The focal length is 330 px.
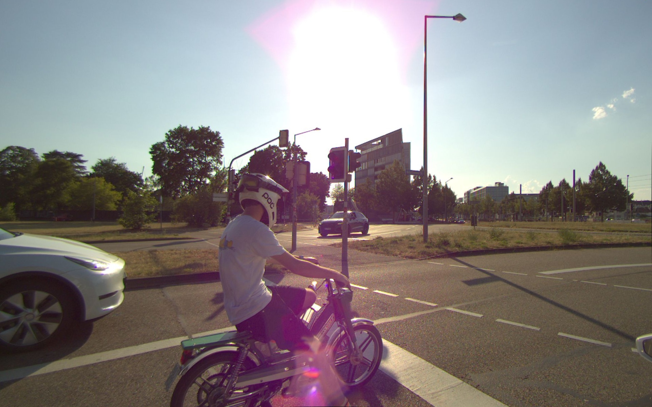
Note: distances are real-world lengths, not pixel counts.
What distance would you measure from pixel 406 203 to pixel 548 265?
62.8 metres

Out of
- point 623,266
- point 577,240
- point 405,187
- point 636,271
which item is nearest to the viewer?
point 636,271

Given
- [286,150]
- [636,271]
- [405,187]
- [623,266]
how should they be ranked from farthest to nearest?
[405,187]
[286,150]
[623,266]
[636,271]

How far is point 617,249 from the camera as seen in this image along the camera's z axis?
12.5 metres

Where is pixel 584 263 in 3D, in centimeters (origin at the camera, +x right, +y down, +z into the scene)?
(702, 152, 917)

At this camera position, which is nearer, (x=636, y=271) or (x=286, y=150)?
(x=636, y=271)

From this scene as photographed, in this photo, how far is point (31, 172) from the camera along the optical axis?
69556mm

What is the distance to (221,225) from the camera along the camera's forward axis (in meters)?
2.15

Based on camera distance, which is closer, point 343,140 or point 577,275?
point 577,275

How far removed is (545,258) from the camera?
1006 centimetres

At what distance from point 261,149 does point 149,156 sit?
22462 mm

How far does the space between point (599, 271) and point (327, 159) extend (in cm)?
734

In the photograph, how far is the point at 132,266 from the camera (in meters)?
7.27

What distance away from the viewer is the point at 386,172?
73019 millimetres

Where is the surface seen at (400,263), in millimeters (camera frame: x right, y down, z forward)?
(1937, 1484, 9014)

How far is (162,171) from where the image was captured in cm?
6882

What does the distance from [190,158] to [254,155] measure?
12795 mm

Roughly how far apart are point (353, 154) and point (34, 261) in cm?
756

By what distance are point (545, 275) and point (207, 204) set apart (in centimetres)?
3004

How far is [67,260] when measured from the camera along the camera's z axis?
3567mm

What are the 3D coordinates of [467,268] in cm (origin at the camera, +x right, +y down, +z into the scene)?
(344, 148, 826)

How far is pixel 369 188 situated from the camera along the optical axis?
66.6m
